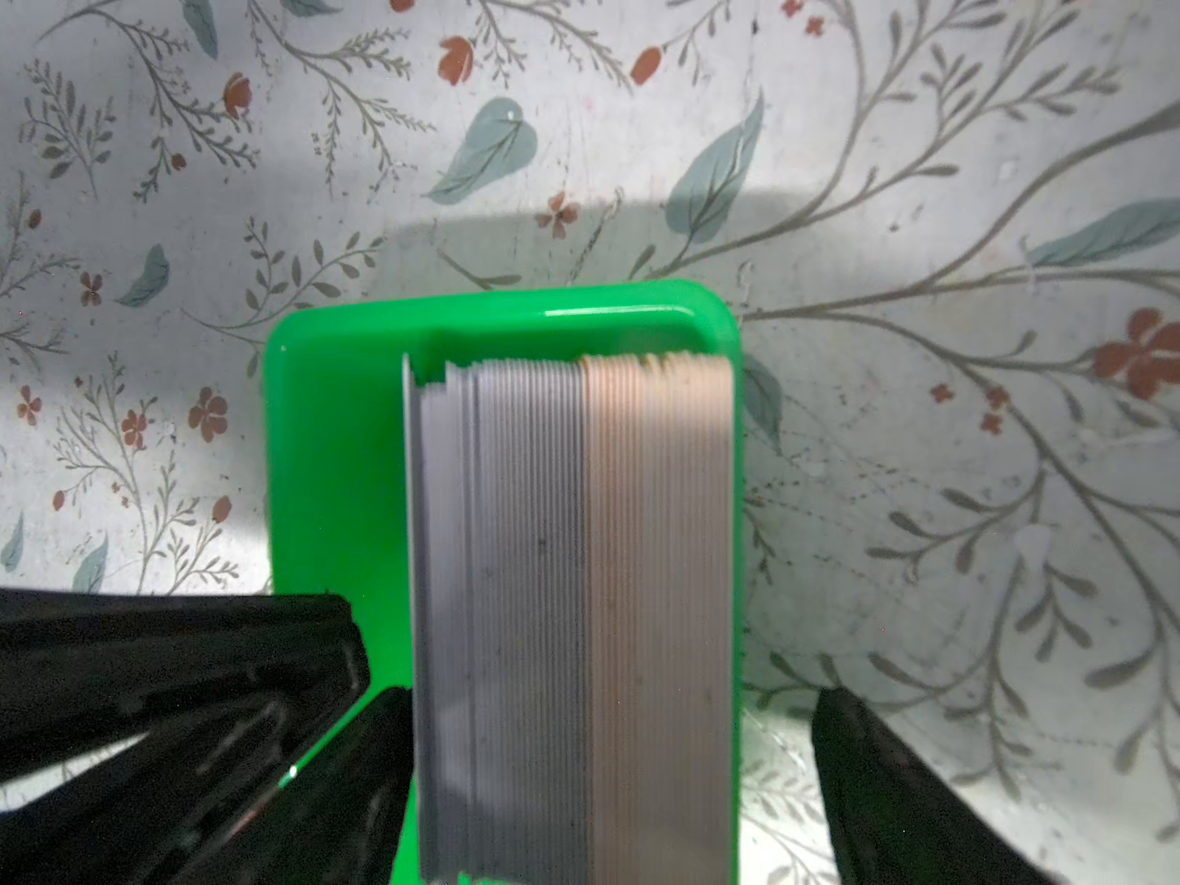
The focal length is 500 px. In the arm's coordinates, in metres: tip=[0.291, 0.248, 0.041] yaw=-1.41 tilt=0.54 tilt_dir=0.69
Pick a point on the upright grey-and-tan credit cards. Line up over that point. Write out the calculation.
Upright grey-and-tan credit cards: at (572, 574)
Going straight down, the gripper lands at: (614, 715)
Offset right in the picture ≈ -0.001 m
Offset up in the picture ≈ 0.030 m
Picture right, in the arm's axes = (cos(yaw), sin(yaw)) = (cos(-1.41), sin(-1.41)) = (0.160, -0.987)
Picture up, in the arm's axes = (-sin(yaw), cos(yaw)) = (0.987, 0.160)
Move = offset right × picture right + offset up × picture up = -0.001 × (0.160, -0.987) + 0.030 × (0.987, 0.160) = (0.029, 0.006) m
New position = tip + move = (0.291, 0.248) + (0.029, 0.006) = (0.320, 0.254) m
Length of the move = √(0.029² + 0.006²) = 0.030 m
Already lined up (within 0.02 m)? 0.030 ≥ 0.02, so no
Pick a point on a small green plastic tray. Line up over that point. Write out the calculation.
Small green plastic tray: at (335, 459)
Going straight down, the gripper lands at: (614, 715)
Offset right in the picture ≈ -0.058 m
Offset up in the picture ≈ 0.046 m
Picture right, in the arm's axes = (cos(yaw), sin(yaw)) = (cos(-1.41), sin(-1.41)) = (0.160, -0.987)
Picture up, in the arm's axes = (-sin(yaw), cos(yaw)) = (0.987, 0.160)
Move = offset right × picture right + offset up × picture up = -0.058 × (0.160, -0.987) + 0.046 × (0.987, 0.160) = (0.036, 0.065) m
New position = tip + move = (0.291, 0.248) + (0.036, 0.065) = (0.327, 0.313) m
Length of the move = √(0.036² + 0.065²) = 0.074 m
Already lined up (within 0.02 m)? 0.074 ≥ 0.02, so no
